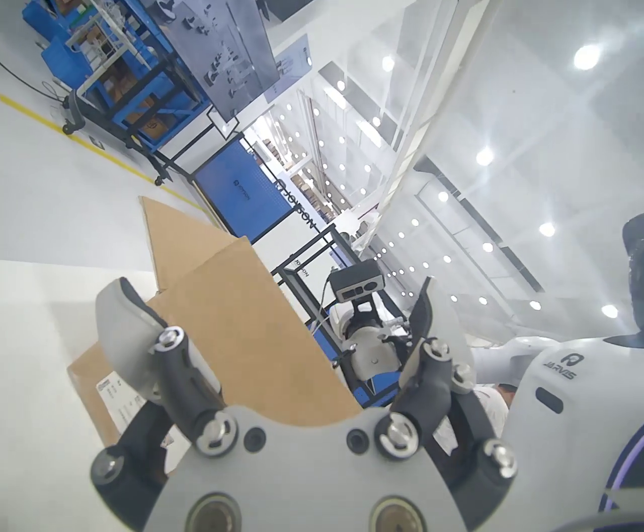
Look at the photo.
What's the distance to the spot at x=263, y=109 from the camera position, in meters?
It's roughly 3.535 m from the lens.
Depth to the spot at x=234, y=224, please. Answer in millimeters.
Roughly 3557 mm.
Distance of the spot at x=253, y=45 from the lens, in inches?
About 84.7 in from the camera.
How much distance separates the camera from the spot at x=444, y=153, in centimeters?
That's 493.4 cm.
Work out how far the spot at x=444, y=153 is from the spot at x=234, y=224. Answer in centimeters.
About 454.1 cm apart.
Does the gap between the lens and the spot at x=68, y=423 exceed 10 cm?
yep
